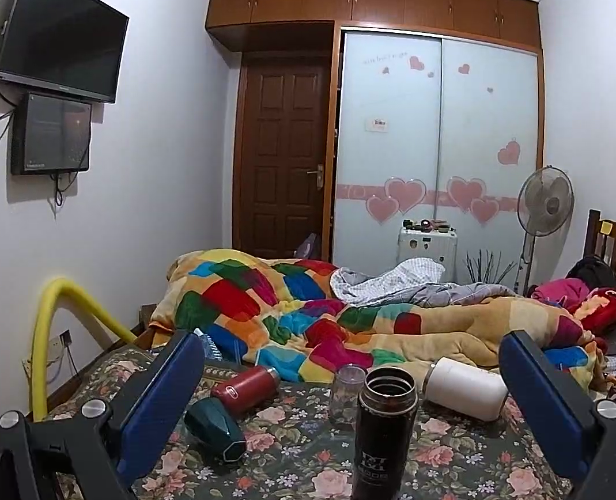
Prompt: Quick one: how much further out is the surface at (380, 101) than the surface at (533, 223)? In metres, please.
Response: 0.50

Prompt: What distance separates the surface at (471, 492) from the camera? In metres, please.
Response: 0.36

Prompt: From the camera, how far is the surface at (333, 440)? In metres, please.
Response: 0.50

Prompt: How far away from the viewer does the surface at (377, 47) sit? In metres, please.
Response: 2.17

Prompt: Quick sanity check: the surface at (173, 124) more than 1.6 m out from the camera? Return a boolean.
Response: True

Prompt: How far from the camera would you say the surface at (507, 196) is? In metres, please.
Response: 2.22

